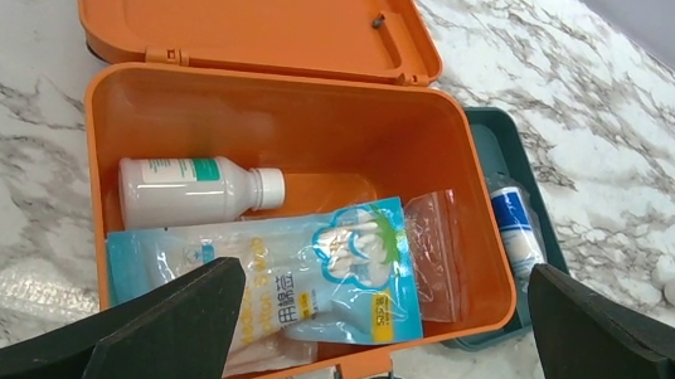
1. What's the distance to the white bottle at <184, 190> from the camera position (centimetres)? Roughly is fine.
30 cm
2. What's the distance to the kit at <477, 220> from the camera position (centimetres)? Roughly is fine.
32 cm
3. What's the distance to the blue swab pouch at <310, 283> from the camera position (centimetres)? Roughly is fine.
30 cm
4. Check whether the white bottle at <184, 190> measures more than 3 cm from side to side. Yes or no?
yes
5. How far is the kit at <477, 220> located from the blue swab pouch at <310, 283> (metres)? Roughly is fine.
0.11 m
